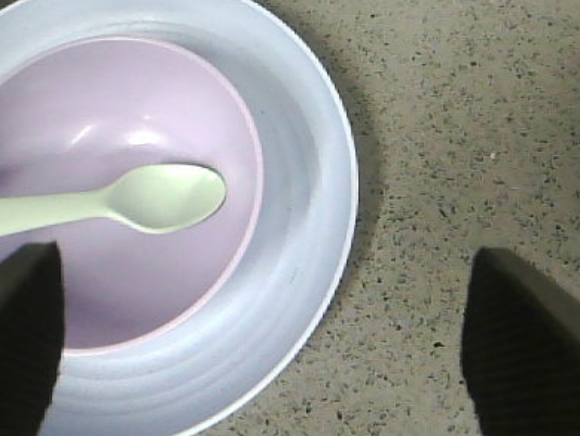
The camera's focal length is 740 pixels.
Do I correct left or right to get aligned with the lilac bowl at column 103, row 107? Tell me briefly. Going by the photo, left.
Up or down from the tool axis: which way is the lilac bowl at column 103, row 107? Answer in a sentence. For pointing at the lilac bowl at column 103, row 107, the required vertical shift in gripper coordinates is down.
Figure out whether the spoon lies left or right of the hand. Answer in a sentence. Pretty sure it's left.
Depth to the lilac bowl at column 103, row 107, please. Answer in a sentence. The camera is 13.9 inches from the lilac bowl at column 103, row 107.
